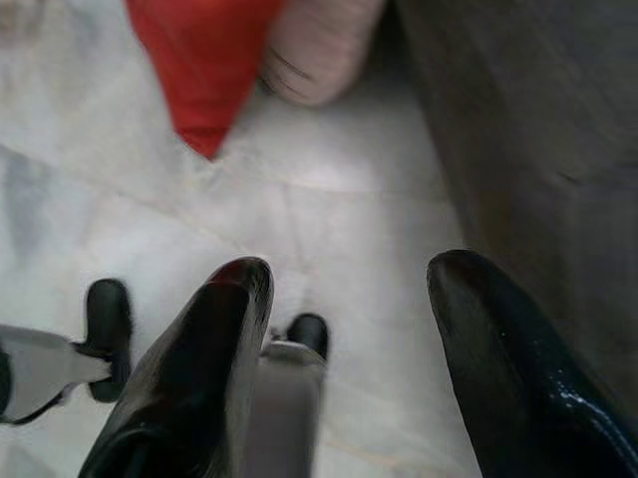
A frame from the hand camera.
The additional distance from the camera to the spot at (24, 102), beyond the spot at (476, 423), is 610 millimetres.
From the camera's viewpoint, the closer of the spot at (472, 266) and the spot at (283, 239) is the spot at (472, 266).
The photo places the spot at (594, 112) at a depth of 230 millimetres.
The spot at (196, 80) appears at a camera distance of 487 millimetres.
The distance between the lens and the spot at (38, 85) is 690 millimetres.
